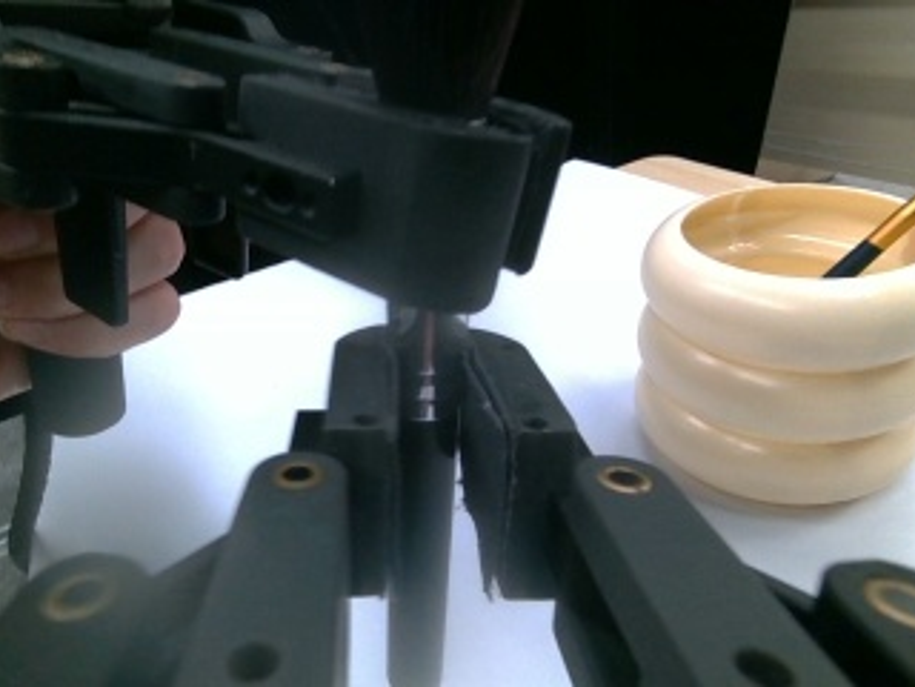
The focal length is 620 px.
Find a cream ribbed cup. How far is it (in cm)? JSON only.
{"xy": [793, 373], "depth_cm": 20.8}
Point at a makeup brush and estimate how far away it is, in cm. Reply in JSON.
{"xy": [904, 218], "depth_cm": 21.3}
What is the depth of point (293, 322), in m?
0.440
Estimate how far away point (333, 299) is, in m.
0.456
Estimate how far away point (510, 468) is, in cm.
7.4
